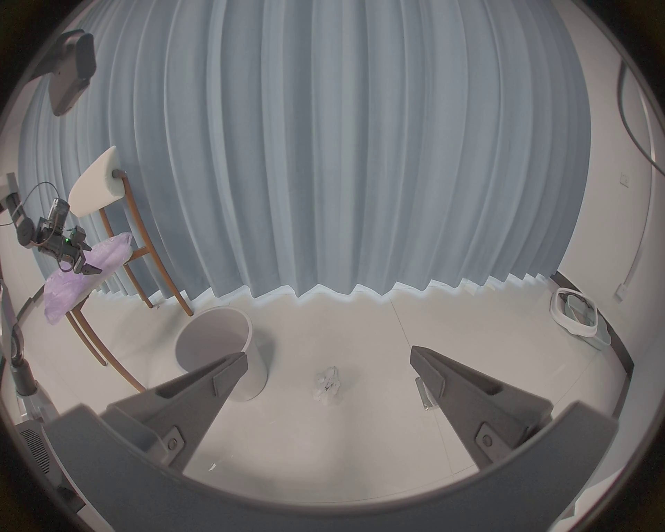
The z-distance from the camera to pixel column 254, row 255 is 70 centimeters.
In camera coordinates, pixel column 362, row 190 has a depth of 58 centimeters.
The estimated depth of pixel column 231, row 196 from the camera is 54 centimeters.
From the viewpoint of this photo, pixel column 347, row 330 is 69 centimeters away.
